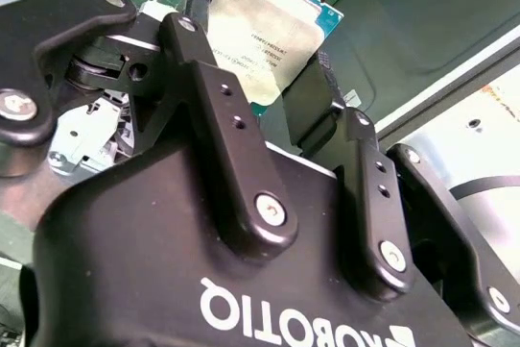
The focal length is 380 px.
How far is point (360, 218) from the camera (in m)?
0.075
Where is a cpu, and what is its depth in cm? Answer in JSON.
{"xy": [266, 33], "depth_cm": 13.3}
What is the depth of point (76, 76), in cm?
9.8
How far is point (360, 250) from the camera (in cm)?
6.9
